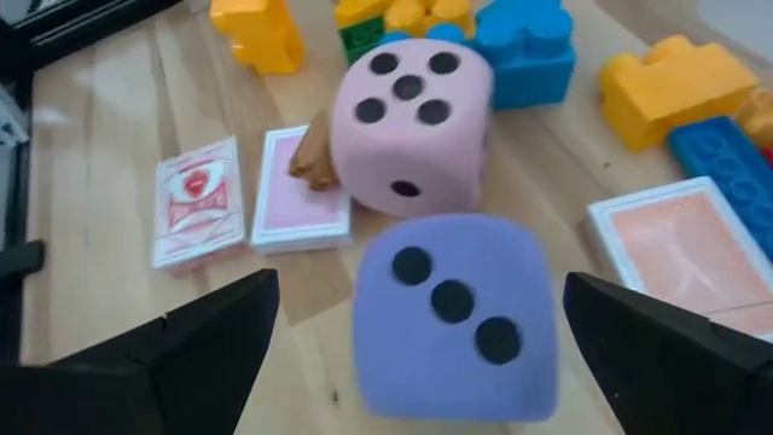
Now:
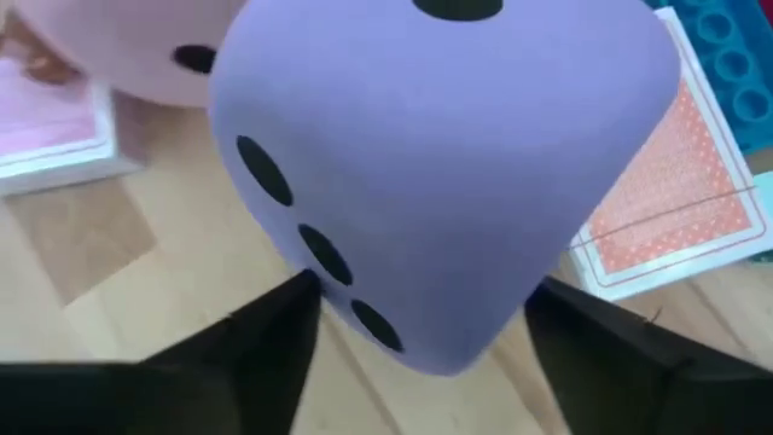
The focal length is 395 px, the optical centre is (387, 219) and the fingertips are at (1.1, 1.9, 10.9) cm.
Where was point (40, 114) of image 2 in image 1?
[312, 207]
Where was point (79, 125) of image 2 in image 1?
[331, 214]
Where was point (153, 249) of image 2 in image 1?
[351, 297]
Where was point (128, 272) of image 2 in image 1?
[334, 310]
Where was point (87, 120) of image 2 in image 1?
[335, 212]
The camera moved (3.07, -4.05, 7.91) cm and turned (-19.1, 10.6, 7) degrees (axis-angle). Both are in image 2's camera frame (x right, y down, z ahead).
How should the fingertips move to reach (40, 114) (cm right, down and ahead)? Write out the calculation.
Same point in image 1: (312, 207)
Lens distortion: small
Without the rotation = (312, 207) rotated by (19.1, -10.6, -7) degrees = (214, 80)
Parallax in x = 214 - 40 = 174 px
Pixels from centre = 214 - 387 = -173 px
Depth = (focal length * move right - pixels from centre * move ahead) / parallax = (395 * 3.07 - (-173) * 7.91) / 174 = (1212.65 - (-1368.43)) / 174 = 2581.08 / 174 = 14.8 cm
Right of the camera ~ -13.2 cm
Down from the camera ~ -4.0 cm
From the fingertips = (right, down, depth) - fingertips = (-13.2, -4.0, 14.8) - (1.1, 1.9, 10.9) = (-14.3, -5.9, 3.9) cm
Would the fingertips close on that exact spot? no
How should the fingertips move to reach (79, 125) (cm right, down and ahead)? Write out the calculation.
Same point in image 1: (331, 214)
Lens distortion: small
Without the rotation = (331, 214) rotated by (19.1, -10.6, -7) degrees = (238, 86)
Parallax in x = 238 - 79 = 159 px
Pixels from centre = 238 - 387 = -149 px
Depth = (focal length * move right - pixels from centre * move ahead) / parallax = (395 * 3.07 - (-149) * 7.91) / 159 = (1212.65 - (-1178.59)) / 159 = 2391.24 / 159 = 15.0 cm
Right of the camera = (x - centre x) * depth / focal length = (79 - 387) * 15.0 / 395 = -11.7 cm
Down from the camera = (y - centre y) * depth / focal length = (125 - 219) * 15.0 / 395 = -3.6 cm
From the fingertips = (right, down, depth) - fingertips = (-11.7, -3.6, 15.0) - (1.1, 1.9, 10.9) = (-12.8, -5.5, 4.1) cm
Would the fingertips close on that exact spot? no
